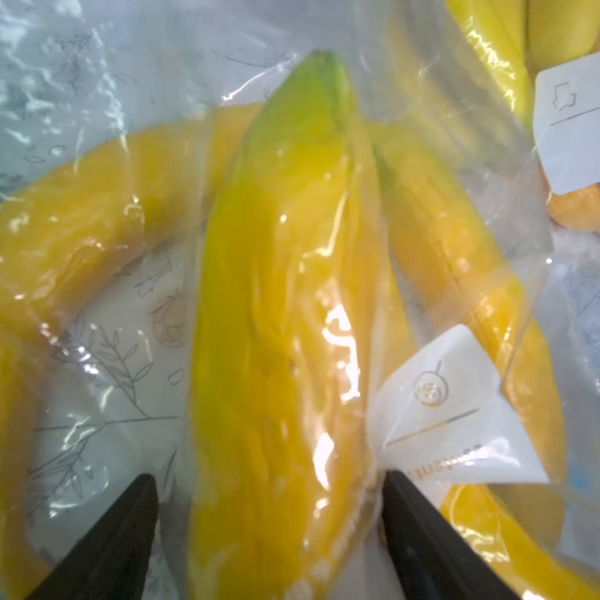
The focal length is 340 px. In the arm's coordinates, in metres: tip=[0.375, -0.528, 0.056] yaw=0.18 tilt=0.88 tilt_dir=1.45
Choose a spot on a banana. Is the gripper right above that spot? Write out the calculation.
Banana: pixel (295, 507)
Spot straight below the gripper: (265, 488)
Offset right in the image: about -0.005 m, ignoring height (the point only appears right of the landing spot because of the viewpoint)
Offset up in the image: about 0.001 m
Image right, in the arm's axes = (cos(yaw), sin(yaw)) = (cos(0.18), sin(0.18)) = (0.984, 0.179)
Image up, in the arm's axes = (-sin(yaw), cos(yaw)) = (-0.179, 0.984)
Move = offset right * image right + offset up * image up = -0.005 * (0.984, 0.179) + 0.001 * (-0.179, 0.984) = (-0.005, 0.000) m
Goal = tip + move = (0.375, -0.528) + (-0.005, 0.000) = (0.370, -0.528) m
Length of the move = sqrt((-0.005)^2 + 0.000^2) = 0.005 m
Lined up (within 0.02 m)? 0.005 < 0.02, so yes
